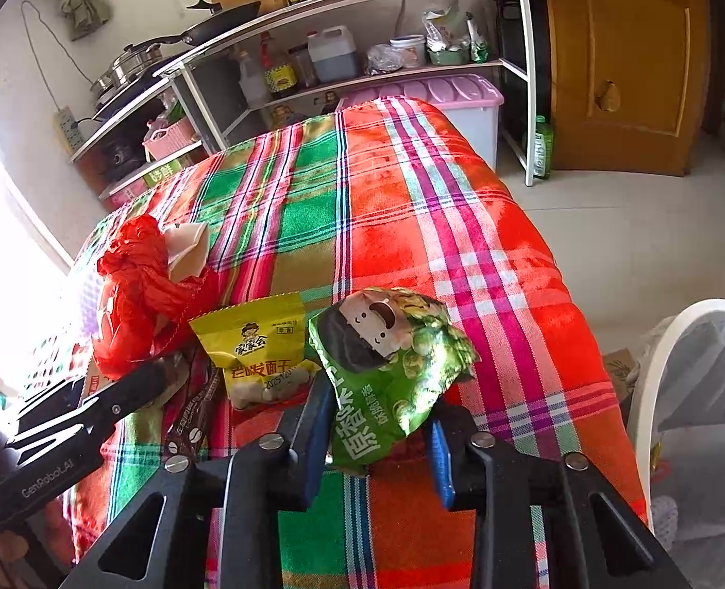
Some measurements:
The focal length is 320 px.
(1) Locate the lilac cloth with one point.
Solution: There isn't a lilac cloth in this view.
(2) What depth does the camera see the surface at [508, 248] at? [cm] Answer in a sentence.
Solution: I'd estimate 15.9 cm.
(3) How much farther than the surface at [449, 519] is the yellow packet @ [257, 342] from the camera? [cm] Tell me briefly.
Solution: 4.0 cm more distance.
(4) Is the distance from the camera to the green snack bag greater than the distance to the surface at [425, 36]? Reply YES or NO.
Solution: NO
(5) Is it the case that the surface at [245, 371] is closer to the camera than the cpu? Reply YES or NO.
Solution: I'd need a view that shows the cpu, and this one doesn't.
